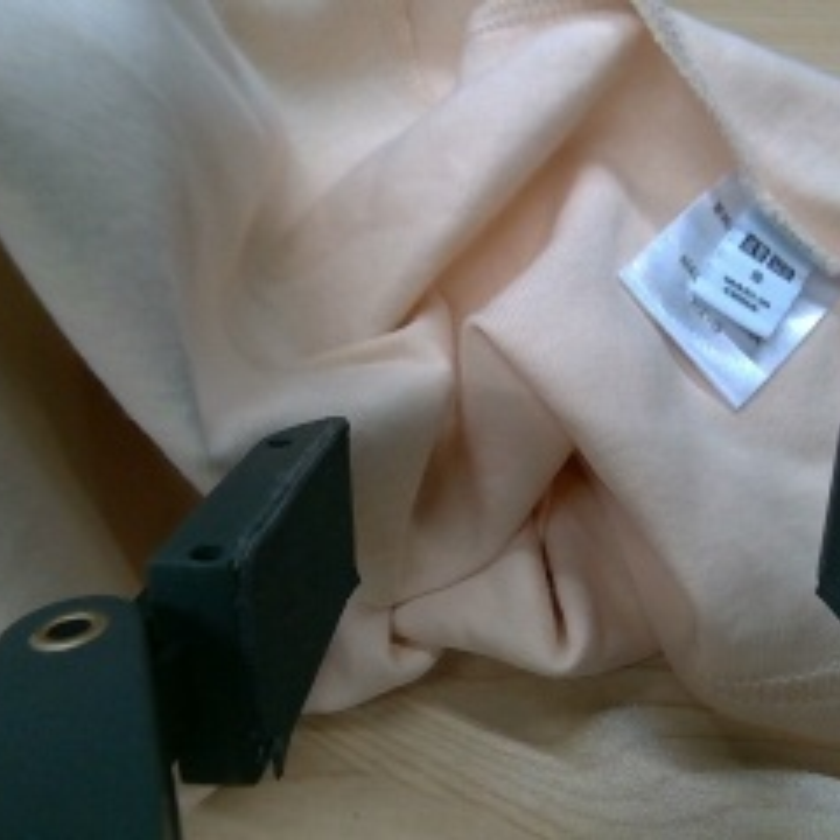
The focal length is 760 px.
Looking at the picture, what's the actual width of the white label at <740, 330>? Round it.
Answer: 3 cm
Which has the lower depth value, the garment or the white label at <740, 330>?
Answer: The white label
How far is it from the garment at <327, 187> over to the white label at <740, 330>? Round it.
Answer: 9 cm
